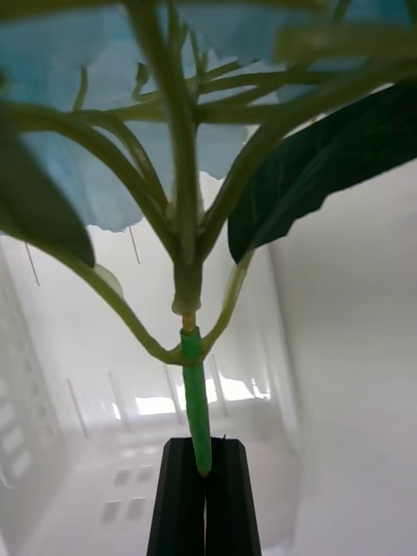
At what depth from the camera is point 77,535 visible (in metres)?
0.296

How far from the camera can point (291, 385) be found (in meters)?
0.361

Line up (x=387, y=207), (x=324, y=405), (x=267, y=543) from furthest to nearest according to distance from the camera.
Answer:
(x=324, y=405) → (x=387, y=207) → (x=267, y=543)

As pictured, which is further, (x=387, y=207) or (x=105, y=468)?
(x=105, y=468)

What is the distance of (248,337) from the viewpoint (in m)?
0.346

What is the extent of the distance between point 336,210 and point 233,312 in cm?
13.9

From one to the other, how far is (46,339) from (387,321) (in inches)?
13.87

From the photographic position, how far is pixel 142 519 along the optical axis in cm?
29.9

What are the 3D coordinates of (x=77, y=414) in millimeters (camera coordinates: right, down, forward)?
(-142, 151, 373)

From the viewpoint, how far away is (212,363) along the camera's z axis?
13.90 inches

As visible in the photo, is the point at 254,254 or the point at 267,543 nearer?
the point at 267,543

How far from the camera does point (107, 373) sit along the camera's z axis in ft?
1.188

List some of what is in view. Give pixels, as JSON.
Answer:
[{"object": "blue flower", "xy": [196, 381]}]

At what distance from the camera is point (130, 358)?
1.173 ft

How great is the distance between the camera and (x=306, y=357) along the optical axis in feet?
1.162

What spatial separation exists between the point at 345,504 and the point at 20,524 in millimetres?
338

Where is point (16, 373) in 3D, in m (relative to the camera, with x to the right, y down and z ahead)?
(-0.189, 0.094, 0.335)

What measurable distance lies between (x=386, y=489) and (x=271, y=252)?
299 millimetres
